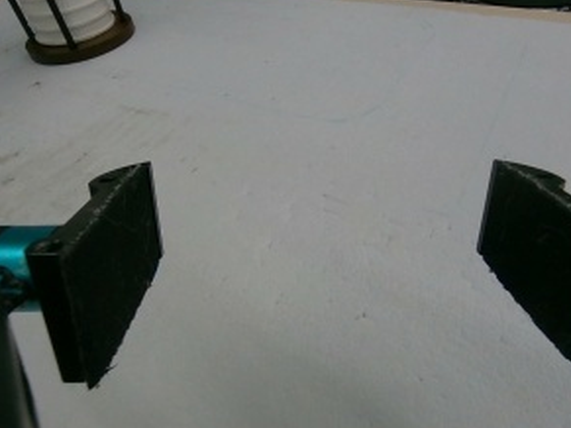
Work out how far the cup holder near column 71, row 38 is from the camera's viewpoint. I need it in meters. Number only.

0.392

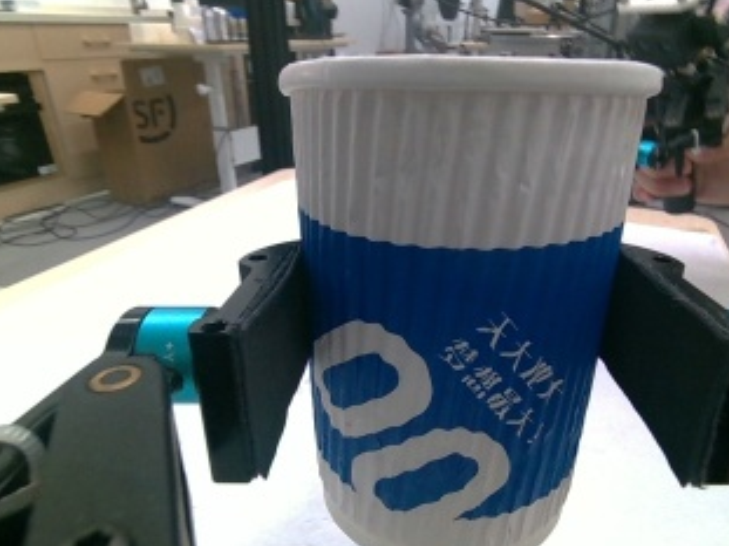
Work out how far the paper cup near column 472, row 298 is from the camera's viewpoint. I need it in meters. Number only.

0.074

